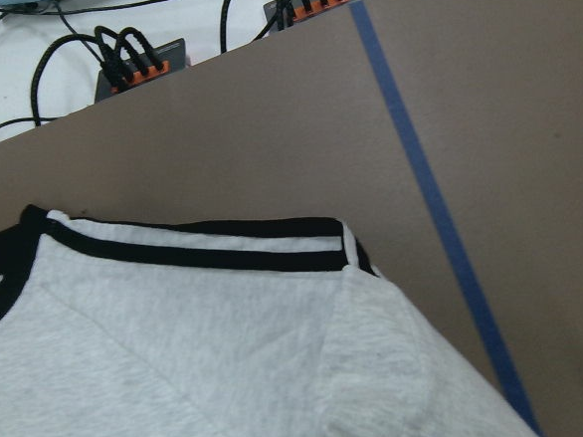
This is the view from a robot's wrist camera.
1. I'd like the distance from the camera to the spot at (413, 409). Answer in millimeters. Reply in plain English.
The distance from the camera to the spot at (413, 409) is 184 mm.
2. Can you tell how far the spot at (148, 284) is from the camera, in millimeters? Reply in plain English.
The spot at (148, 284) appears at a camera distance of 280 mm.
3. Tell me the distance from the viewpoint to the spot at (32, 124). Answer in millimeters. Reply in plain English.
The estimated depth of the spot at (32, 124) from the camera is 475 mm.
